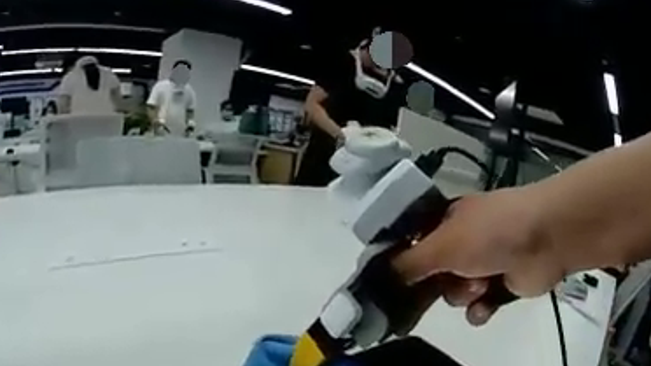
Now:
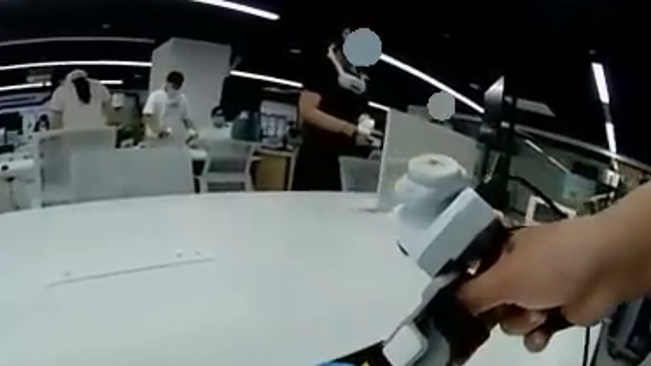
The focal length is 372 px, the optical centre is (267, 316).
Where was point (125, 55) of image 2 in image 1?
[135, 44]
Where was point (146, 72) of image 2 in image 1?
[155, 62]
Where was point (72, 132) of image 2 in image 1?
[80, 118]
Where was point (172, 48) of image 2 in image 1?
[182, 38]
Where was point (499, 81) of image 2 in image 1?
[511, 87]
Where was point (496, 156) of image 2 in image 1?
[503, 162]
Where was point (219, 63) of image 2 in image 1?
[229, 56]
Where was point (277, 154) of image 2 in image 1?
[283, 150]
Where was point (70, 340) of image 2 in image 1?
[71, 326]
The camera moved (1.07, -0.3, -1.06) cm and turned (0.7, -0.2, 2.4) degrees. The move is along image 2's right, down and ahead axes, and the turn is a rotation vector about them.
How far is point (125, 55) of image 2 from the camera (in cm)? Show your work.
Same point in image 1: (135, 44)
Lens distortion: too large to triangulate
Depth by eye ≈ 427.6 cm
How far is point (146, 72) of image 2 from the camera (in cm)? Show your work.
Same point in image 1: (155, 62)
Lens distortion: too large to triangulate
Depth by eye ≈ 457.2 cm
